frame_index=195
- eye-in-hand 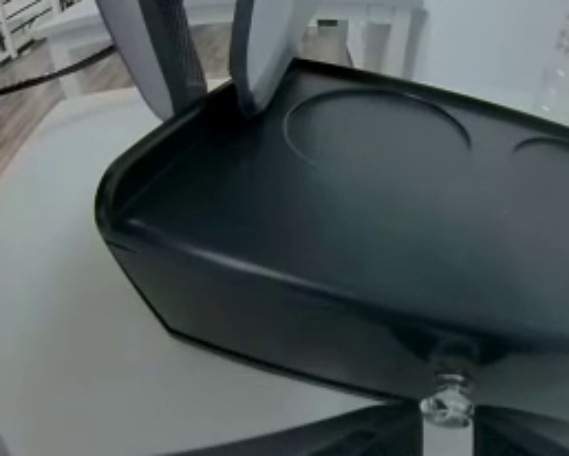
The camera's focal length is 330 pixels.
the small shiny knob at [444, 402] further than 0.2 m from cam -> Nope
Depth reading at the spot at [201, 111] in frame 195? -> Depth: 0.138 m.
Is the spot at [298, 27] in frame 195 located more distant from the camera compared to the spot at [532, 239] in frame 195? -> Yep
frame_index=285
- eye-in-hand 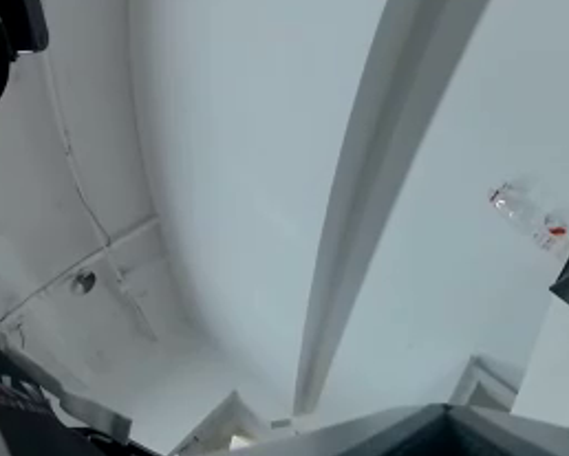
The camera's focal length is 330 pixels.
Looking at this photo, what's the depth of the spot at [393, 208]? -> The depth is 1.086 m.
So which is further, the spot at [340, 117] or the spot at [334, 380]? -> It would be the spot at [334, 380].
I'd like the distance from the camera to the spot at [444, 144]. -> Somewhere near 0.829 m.
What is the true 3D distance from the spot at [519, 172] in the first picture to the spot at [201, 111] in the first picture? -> About 0.131 m apart.
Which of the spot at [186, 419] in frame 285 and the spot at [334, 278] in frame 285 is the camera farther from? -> That would be the spot at [186, 419] in frame 285.
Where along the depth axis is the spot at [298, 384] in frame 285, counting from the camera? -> Close to 2.507 m.
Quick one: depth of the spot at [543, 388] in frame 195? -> Roughly 0.085 m.
